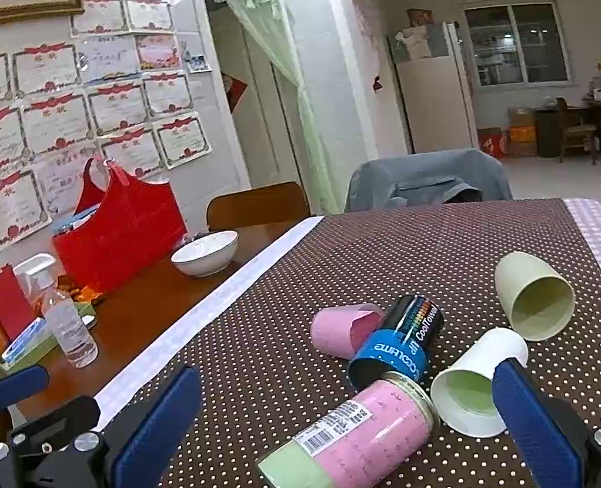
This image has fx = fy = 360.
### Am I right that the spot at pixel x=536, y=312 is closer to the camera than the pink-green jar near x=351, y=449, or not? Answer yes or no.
No

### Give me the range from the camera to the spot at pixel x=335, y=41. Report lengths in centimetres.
228.7cm

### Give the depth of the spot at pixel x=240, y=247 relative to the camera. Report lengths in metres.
0.931m

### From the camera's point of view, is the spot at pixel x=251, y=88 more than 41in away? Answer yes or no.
Yes

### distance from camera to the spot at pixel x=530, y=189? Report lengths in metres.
2.844m

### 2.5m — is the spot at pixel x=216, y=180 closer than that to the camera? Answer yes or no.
Yes

